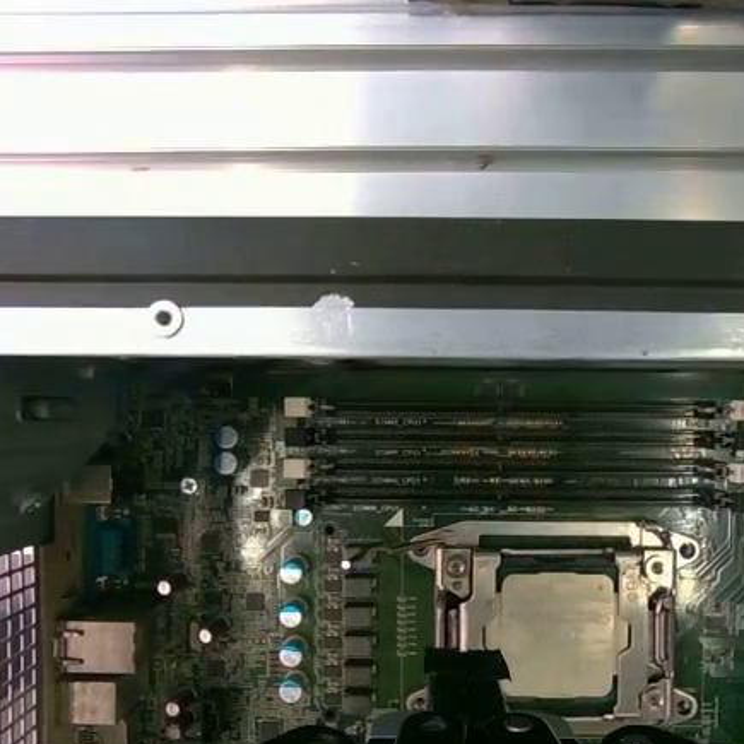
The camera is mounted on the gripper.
<question>Would a 6.7 cm slot accommodate the cpu widthwise?</question>
<answer>yes</answer>
<question>How far from the camera would you say the cpu is? Answer in centimeters.</question>
<answer>23.5 cm</answer>
